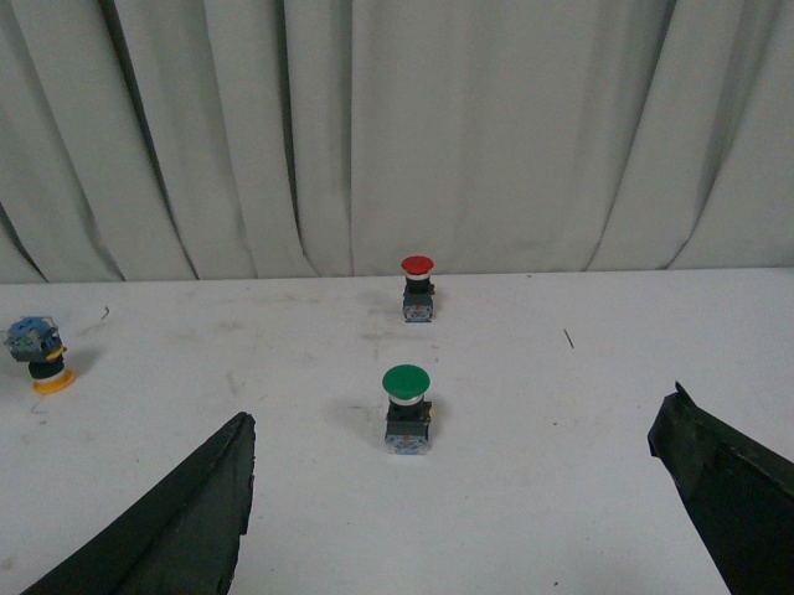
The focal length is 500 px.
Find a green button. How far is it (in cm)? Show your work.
Location: (406, 381)
Edges: (385, 388), (427, 374)
Span in the image = √((427 − 385)² + (388 − 374)²) = 44 px
Actual span ≈ 3.6 cm
Distance from the camera = focal length × actual span ÷ span in the image = 500 × 3.6 ÷ 44 = 40.9 cm
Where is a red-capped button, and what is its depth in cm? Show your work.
Location: (414, 265)
Edges: (402, 265), (433, 265)
Span in the image = 433 − 402 = 31 px
Actual span ≈ 3.6 cm
Distance from the camera = focal length × actual span ÷ span in the image = 500 × 3.6 ÷ 31 = 58.1 cm
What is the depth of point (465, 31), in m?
0.516
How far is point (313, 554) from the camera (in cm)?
35.0
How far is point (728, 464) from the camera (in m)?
0.080
